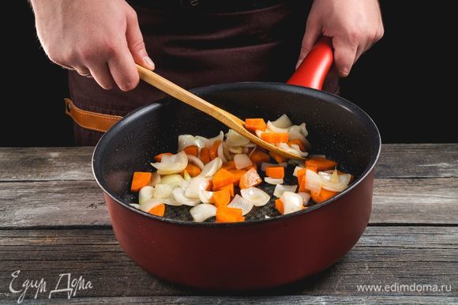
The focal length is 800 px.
The depth of the wooden spoon at pixel (208, 109) is 77.0 centimetres.
The depth of the red saucepan at pixel (256, 235) is 60.4 centimetres.
The depth of the onion piece at pixel (171, 163) is 79.5 centimetres.
The depth of the pan rim at pixel (245, 86) is 81.1 centimetres.
